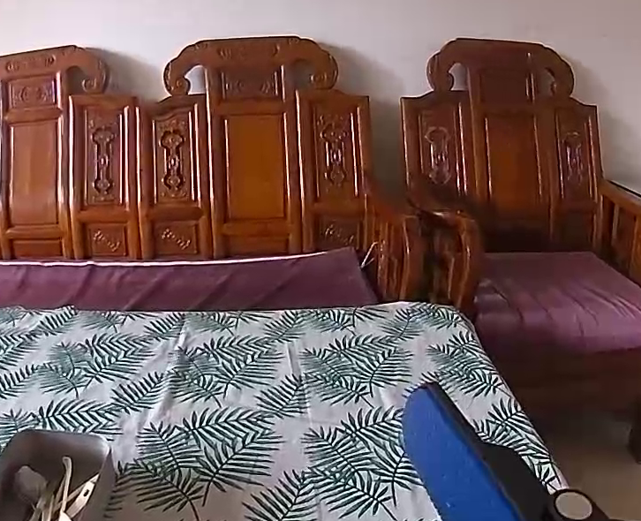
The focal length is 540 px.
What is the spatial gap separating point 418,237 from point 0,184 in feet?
4.348

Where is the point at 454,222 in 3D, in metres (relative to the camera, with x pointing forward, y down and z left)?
(1.143, -0.078, -0.290)

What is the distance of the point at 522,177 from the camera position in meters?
1.648

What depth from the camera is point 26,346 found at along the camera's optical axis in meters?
0.820

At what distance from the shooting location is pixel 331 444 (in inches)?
25.56

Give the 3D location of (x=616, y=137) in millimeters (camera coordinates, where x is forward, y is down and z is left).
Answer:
(1728, -414, -1099)

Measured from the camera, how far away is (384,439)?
659 millimetres

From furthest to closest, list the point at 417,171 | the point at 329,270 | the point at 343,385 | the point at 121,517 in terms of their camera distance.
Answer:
1. the point at 417,171
2. the point at 329,270
3. the point at 343,385
4. the point at 121,517

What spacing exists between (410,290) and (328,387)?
1.293ft

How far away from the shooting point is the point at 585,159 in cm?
165.1

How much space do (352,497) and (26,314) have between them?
0.727 meters

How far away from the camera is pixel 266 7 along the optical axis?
1541mm

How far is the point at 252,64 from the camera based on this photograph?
1.550 metres

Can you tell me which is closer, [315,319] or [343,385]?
[343,385]

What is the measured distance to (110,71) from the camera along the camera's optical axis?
155.8 centimetres

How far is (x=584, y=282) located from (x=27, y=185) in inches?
66.89

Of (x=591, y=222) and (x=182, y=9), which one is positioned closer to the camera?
(x=182, y=9)

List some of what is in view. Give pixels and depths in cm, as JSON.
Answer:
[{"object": "tin", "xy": [28, 512], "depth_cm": 47.4}, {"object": "armchair", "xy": [539, 218], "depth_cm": 165.8}]
